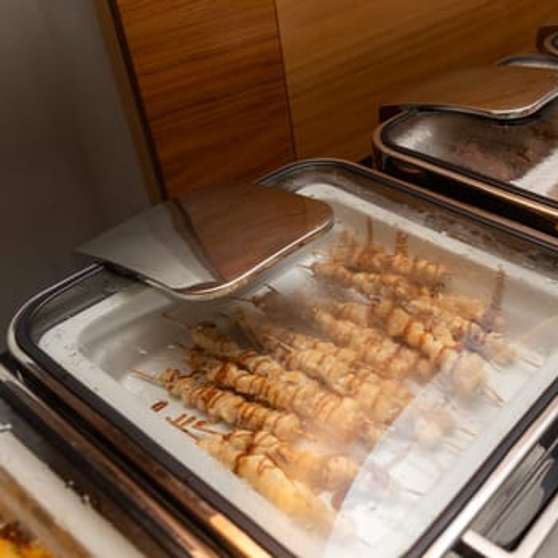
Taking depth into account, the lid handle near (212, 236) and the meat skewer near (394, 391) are 20 centimetres apart.
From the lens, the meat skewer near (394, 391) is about 89 centimetres away.
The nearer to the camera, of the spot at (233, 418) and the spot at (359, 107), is the spot at (233, 418).
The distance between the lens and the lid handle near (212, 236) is 93 centimetres.
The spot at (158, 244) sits 93 centimetres from the camera.
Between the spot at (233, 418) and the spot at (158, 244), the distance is 16 centimetres.
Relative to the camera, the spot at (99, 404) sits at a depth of 86 centimetres.
